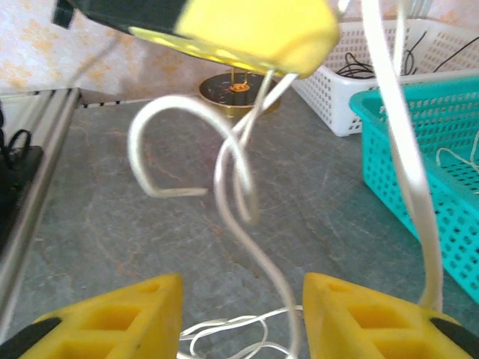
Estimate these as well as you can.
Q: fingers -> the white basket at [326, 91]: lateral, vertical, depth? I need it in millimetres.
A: right by 116 / up by 2 / forward by 347
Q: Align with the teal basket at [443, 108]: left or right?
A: right
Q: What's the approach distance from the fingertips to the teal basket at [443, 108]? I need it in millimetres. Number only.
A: 299
